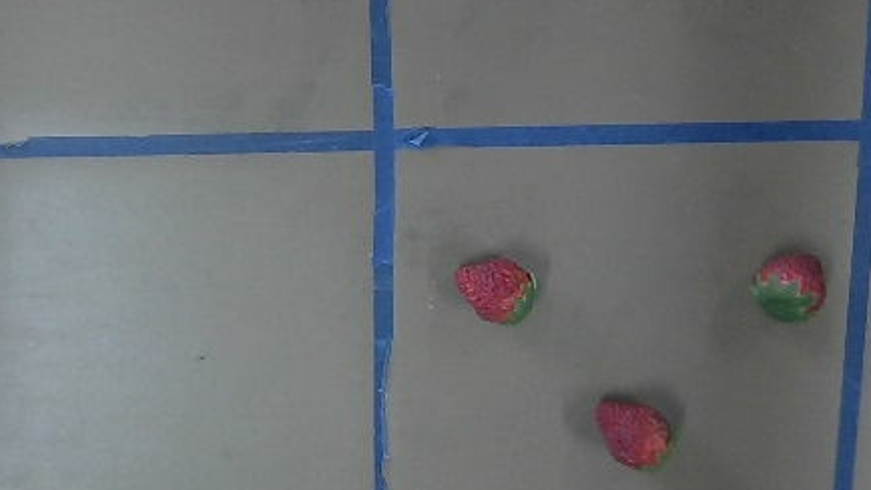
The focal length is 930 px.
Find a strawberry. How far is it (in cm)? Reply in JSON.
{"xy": [498, 288], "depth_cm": 43.7}
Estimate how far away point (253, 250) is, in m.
0.461
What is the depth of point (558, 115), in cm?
45.0
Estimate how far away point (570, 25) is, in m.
0.442
